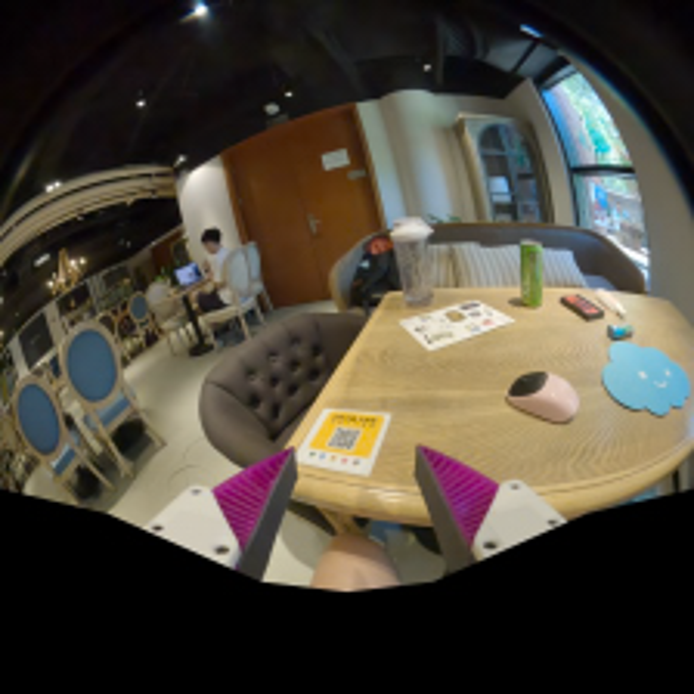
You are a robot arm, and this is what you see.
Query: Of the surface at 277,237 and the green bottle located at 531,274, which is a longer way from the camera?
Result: The farther one is the surface at 277,237.
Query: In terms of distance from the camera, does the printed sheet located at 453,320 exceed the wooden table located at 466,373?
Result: Yes
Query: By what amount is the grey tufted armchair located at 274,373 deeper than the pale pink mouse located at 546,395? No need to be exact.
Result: The grey tufted armchair located at 274,373 is farther by 0.53 m.
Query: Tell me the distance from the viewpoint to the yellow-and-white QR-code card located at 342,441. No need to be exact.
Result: Around 0.32 m.
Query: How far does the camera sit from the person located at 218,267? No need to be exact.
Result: Somewhere near 2.34 m.
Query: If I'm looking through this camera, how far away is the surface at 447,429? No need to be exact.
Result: Depth: 0.30 m.
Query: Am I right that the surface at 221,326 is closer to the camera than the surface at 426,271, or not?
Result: No
